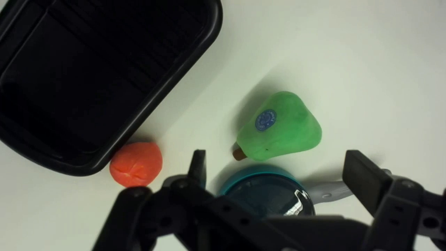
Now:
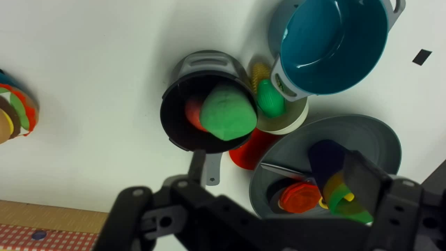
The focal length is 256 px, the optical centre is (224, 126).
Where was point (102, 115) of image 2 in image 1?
out of view
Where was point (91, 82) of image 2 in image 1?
out of view
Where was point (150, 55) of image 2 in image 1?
out of view
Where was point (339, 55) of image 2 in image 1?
out of view
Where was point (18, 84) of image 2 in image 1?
out of view
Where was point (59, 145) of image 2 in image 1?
out of view
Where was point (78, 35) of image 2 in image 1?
out of view
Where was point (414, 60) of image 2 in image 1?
out of view
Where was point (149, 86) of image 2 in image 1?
out of view
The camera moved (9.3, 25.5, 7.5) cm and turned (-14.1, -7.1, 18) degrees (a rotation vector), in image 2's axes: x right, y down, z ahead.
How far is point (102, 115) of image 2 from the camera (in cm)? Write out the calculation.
Same point in image 1: out of view, so can't triangulate
Estimated depth ≈ 38.1 cm
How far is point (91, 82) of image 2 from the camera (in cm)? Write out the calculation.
Same point in image 1: out of view, so can't triangulate
Estimated depth ≈ 35.5 cm
